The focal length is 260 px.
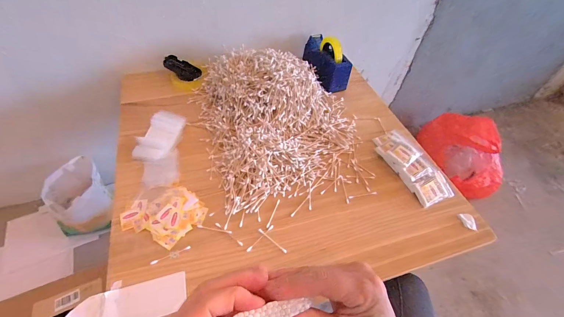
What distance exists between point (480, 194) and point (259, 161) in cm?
104.7

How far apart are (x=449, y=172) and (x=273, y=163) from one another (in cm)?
102.4

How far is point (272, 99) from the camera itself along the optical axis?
0.720m

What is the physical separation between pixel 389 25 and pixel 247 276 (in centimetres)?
115.7

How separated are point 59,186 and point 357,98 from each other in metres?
1.271

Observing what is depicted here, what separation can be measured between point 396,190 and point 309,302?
516mm

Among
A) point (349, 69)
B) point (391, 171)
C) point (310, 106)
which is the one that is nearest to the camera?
point (391, 171)

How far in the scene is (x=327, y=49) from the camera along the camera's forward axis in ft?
2.912

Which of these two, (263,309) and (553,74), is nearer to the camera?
(263,309)

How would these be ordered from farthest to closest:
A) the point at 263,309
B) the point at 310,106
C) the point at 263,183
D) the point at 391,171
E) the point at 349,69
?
the point at 349,69 > the point at 310,106 > the point at 391,171 > the point at 263,183 > the point at 263,309

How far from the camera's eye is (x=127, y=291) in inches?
19.18

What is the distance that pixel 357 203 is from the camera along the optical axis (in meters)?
0.630

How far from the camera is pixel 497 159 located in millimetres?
1092

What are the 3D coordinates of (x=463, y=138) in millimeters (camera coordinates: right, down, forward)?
(816, -92, 1189)

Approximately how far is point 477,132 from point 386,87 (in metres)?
0.435

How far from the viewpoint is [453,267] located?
1062 mm

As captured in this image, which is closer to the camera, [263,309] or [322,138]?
[263,309]

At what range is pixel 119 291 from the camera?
486 mm

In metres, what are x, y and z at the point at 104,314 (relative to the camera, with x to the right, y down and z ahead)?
(-0.311, 0.274, 0.463)

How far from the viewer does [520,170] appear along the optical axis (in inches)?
51.40

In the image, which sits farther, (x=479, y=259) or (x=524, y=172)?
(x=524, y=172)

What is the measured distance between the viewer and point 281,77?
713 mm

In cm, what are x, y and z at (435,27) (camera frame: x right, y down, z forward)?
(63.2, -53.8, 108.7)
